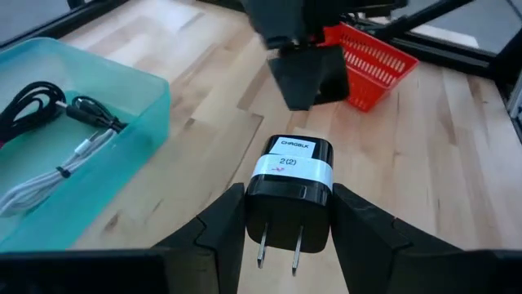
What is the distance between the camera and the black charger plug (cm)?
9.0
